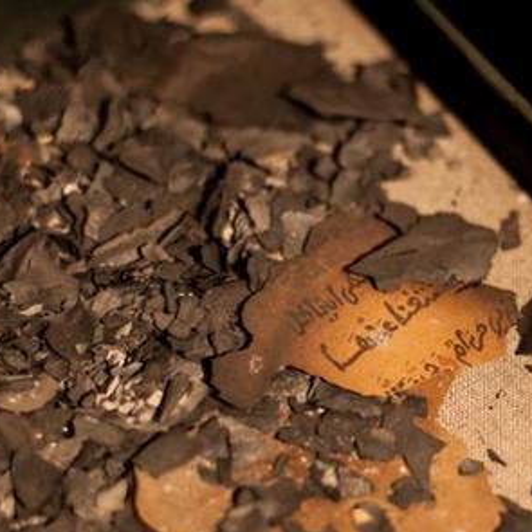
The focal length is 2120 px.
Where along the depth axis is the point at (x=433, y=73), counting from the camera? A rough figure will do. 577 mm
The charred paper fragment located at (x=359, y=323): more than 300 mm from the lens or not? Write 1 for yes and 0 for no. 1
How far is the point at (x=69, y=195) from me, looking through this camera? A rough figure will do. 554 mm
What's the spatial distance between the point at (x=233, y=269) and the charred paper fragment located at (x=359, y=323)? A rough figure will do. 37 mm
